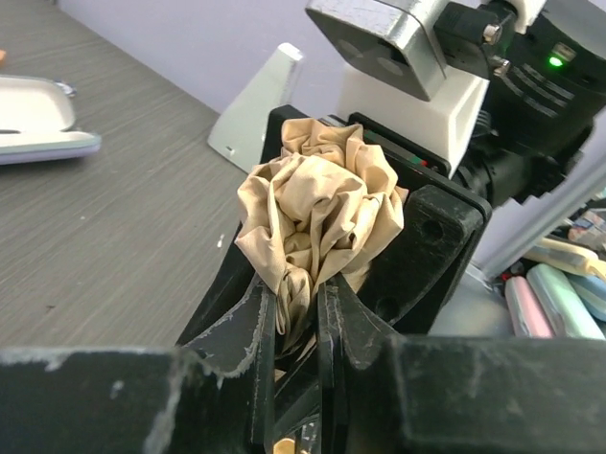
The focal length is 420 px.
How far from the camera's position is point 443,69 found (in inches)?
5.43

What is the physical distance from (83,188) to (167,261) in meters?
0.14

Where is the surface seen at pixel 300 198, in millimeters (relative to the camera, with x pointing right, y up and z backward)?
(-1, 8, -123)

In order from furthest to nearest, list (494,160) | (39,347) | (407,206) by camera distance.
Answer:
(39,347), (494,160), (407,206)

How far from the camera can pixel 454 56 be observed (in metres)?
0.13

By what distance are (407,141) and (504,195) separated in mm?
89

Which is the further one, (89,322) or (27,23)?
(27,23)

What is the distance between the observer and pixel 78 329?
0.39 meters

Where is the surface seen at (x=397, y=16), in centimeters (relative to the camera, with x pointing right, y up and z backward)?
(2.7, 6.0, -11.6)

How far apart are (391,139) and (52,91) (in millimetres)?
568

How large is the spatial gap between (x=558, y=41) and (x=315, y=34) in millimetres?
603

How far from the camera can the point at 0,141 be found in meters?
0.45

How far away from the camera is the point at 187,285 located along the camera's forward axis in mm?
483

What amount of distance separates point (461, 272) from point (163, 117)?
2.096 ft

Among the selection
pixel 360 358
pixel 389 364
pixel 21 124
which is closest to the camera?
pixel 389 364

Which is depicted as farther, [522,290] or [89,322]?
[522,290]

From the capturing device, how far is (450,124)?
5.90 inches

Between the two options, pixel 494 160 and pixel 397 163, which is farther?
pixel 494 160

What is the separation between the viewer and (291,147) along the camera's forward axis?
15.3cm

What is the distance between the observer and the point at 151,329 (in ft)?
1.40

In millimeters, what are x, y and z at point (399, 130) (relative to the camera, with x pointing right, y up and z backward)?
(39, 39, -167)

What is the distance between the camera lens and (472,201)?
143 mm

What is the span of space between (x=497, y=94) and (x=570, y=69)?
0.03 m
